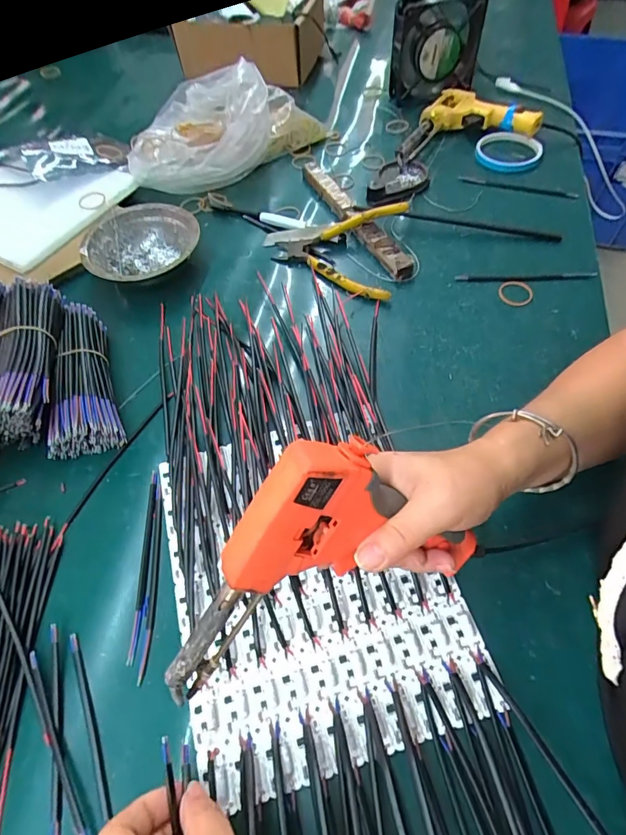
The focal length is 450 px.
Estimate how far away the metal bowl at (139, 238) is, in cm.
51.1
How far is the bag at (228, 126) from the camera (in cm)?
56.2
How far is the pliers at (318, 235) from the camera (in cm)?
51.7
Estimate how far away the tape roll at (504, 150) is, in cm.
62.0
